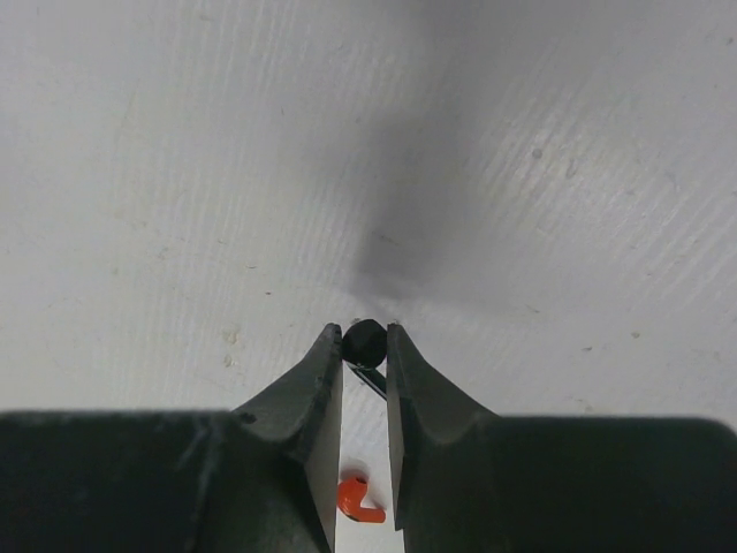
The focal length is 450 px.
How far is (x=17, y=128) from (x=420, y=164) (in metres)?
0.14

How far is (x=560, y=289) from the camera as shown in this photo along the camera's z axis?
156 millimetres

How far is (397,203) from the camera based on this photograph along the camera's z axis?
0.492 ft

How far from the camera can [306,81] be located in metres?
0.14

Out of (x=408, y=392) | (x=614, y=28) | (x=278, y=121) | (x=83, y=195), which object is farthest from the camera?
(x=83, y=195)

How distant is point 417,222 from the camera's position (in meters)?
0.15

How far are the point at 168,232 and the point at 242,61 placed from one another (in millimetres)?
68

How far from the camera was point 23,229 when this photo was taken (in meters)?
0.17

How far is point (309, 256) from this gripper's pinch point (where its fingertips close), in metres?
0.04

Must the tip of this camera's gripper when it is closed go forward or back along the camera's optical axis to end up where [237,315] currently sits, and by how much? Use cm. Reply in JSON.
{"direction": "forward", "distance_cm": 3.0}

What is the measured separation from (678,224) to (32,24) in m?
0.21

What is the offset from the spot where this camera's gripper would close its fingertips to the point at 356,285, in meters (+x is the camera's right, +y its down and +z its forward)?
(-0.004, -0.016, 0.016)

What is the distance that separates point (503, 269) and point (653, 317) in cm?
5.6

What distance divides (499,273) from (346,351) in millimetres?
60

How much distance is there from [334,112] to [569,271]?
94mm

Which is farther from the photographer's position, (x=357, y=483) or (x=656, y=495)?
(x=357, y=483)

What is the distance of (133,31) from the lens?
137 millimetres

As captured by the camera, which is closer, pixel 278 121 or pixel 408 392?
pixel 408 392

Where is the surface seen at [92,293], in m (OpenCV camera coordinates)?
(-0.115, 0.006, 0.184)

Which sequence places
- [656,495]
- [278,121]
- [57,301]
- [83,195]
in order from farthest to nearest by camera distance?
[57,301] → [83,195] → [278,121] → [656,495]

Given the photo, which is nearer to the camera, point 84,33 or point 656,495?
point 656,495

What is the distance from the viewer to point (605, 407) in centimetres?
17.5

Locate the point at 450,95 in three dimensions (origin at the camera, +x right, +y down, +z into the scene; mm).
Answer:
(24, -55, 133)

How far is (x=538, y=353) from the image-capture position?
168 mm

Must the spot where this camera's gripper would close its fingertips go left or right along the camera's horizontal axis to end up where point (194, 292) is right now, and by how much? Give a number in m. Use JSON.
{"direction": "left", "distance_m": 0.068}

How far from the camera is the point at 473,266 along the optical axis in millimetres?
156

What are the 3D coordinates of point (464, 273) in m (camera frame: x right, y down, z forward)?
(0.033, -0.002, 0.158)
